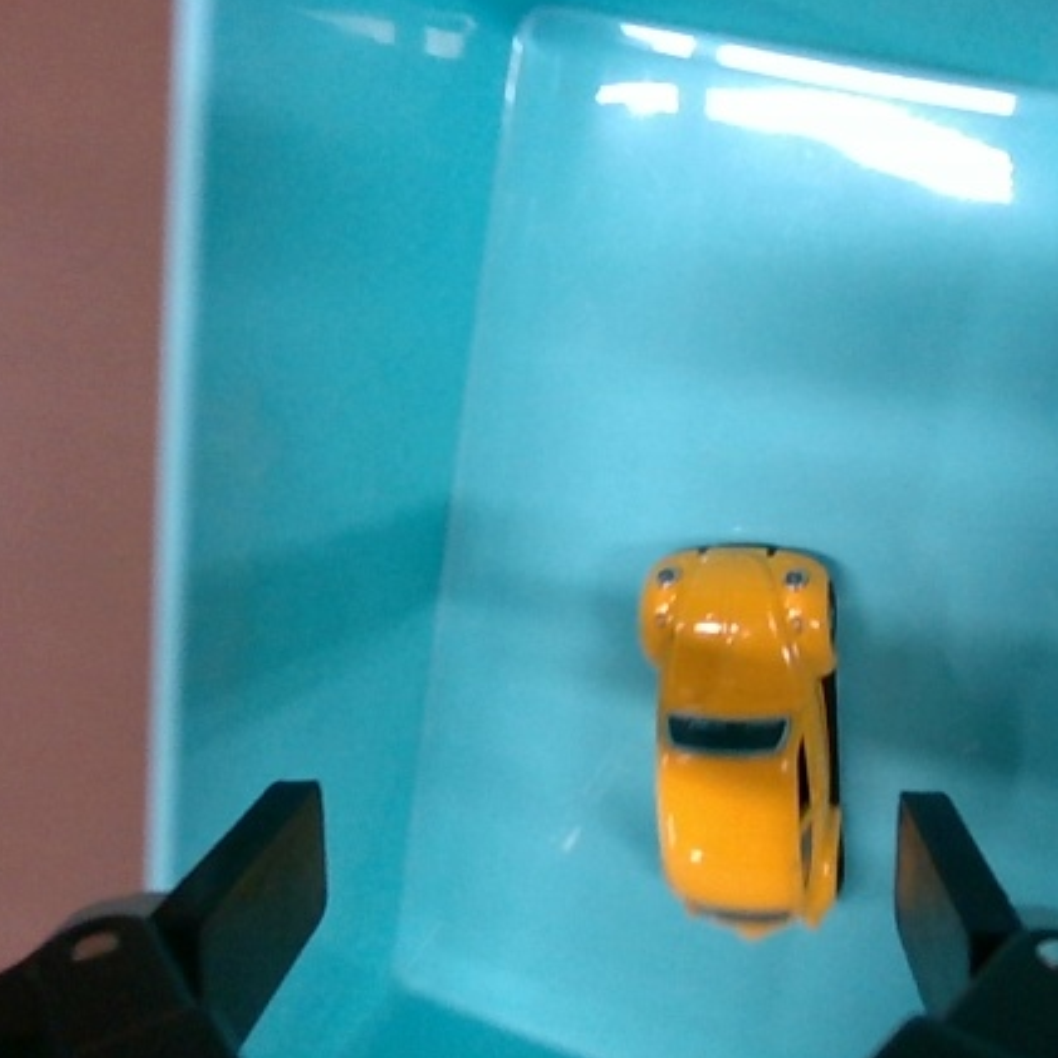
How long is the car from one end to the other? A rough figure will do. Answer in a sentence. -> Judging from the image, the car is about 0.10 m long.
